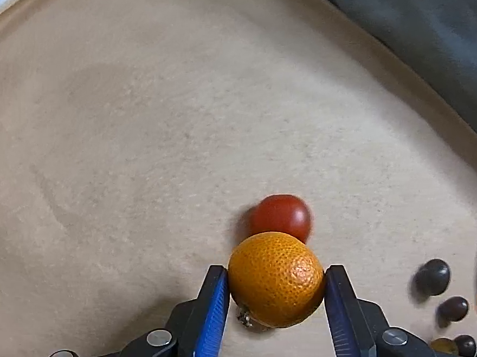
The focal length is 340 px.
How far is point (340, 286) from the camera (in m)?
0.101
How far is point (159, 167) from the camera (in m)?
0.163
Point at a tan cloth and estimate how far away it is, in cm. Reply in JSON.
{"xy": [94, 165], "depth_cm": 14.6}
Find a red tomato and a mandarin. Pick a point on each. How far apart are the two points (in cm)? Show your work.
Red tomato: pixel (282, 215), depth ≈ 16.5 cm
Mandarin: pixel (276, 287), depth ≈ 10.4 cm
Difference in the image plane ≈ 1.9 cm
Depth difference = 16.5 - 10.4 = 6.1 cm
Total distance = sqrt(difference in the image plane^2 + depth difference^2) = sqrt(1.9^2 + 6.1^2) = 6.4 cm
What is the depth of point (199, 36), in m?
0.200
